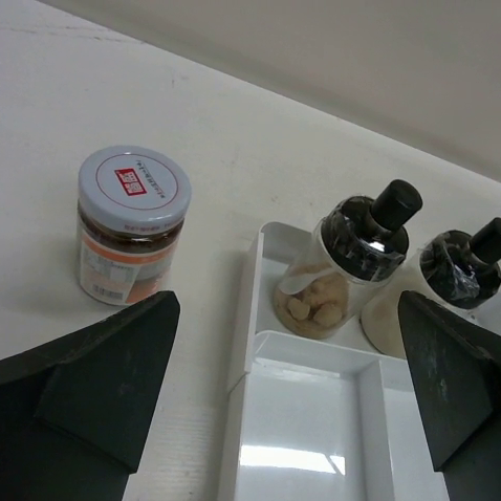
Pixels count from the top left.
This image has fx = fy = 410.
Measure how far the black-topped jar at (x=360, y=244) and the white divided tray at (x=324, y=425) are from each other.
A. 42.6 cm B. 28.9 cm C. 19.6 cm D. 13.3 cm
D

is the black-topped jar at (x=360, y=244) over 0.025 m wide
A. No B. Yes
B

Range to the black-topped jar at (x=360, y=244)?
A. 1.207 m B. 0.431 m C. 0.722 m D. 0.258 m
D

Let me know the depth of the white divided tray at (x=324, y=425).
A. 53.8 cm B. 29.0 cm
B

